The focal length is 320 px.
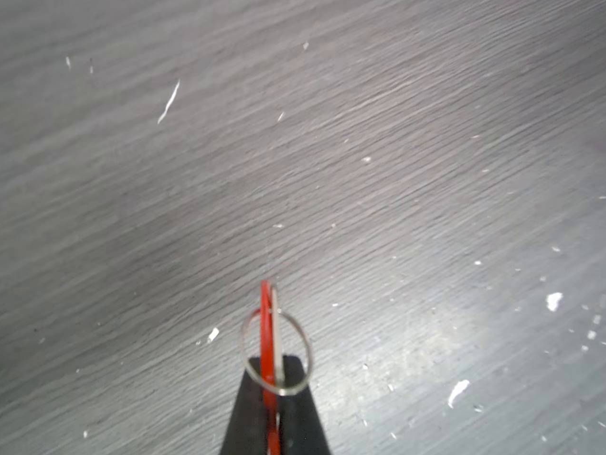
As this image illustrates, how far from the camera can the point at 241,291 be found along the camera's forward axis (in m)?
0.168

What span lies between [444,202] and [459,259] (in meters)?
0.031

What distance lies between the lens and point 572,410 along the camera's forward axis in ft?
0.672

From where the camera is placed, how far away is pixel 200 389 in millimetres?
164

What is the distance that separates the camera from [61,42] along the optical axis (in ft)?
0.491

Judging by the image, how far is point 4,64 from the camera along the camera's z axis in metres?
0.144

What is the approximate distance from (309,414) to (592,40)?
0.275m

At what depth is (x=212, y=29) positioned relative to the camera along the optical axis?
0.166 meters

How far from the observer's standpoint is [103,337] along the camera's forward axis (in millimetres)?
154

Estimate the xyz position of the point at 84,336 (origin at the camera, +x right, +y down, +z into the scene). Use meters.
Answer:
(-0.108, 0.050, 0.153)

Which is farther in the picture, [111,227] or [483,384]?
[483,384]

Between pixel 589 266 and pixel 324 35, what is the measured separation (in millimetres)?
200

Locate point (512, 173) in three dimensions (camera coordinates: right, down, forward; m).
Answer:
(0.122, -0.031, 0.201)

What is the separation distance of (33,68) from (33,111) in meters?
0.022

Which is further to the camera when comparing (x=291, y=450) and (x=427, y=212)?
(x=427, y=212)

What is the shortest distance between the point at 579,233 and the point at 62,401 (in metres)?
0.294

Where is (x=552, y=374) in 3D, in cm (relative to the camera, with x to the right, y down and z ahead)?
(13.7, 7.5, 20.3)

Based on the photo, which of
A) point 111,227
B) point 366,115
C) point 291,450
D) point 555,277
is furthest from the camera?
point 555,277

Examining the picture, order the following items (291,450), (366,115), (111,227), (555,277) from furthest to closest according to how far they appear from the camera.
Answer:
(555,277)
(366,115)
(111,227)
(291,450)

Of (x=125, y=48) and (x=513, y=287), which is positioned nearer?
(x=125, y=48)

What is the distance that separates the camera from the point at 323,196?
17.8 cm

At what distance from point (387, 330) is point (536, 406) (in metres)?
0.093

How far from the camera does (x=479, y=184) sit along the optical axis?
0.646 ft
